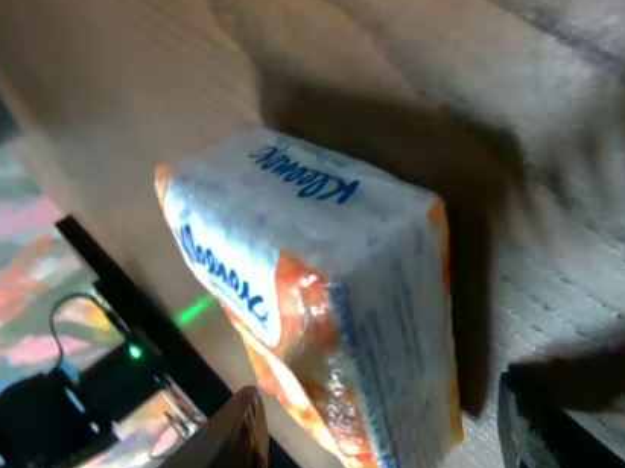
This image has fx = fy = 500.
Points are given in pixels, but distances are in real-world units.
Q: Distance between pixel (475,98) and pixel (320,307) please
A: about 3.4cm
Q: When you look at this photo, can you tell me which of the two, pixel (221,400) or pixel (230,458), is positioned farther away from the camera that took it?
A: pixel (221,400)
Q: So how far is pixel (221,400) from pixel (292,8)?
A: about 40.0cm
